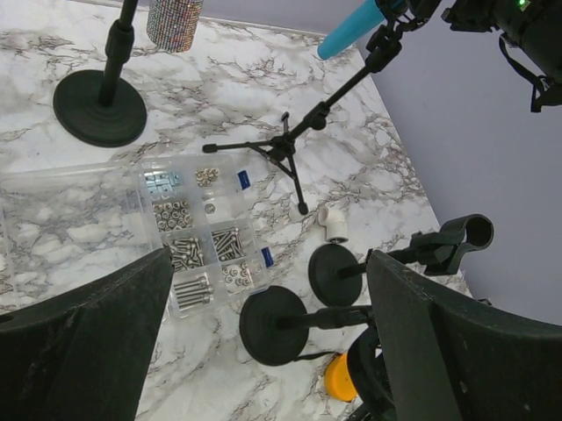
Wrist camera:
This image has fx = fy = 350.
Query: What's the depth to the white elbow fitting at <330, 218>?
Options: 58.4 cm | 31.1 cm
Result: 58.4 cm
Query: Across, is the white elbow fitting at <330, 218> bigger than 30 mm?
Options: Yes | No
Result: Yes
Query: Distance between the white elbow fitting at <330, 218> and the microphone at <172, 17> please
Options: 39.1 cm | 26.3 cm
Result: 39.1 cm
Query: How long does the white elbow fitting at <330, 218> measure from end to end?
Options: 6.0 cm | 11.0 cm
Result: 6.0 cm
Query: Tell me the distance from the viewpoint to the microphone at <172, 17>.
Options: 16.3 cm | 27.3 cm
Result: 27.3 cm
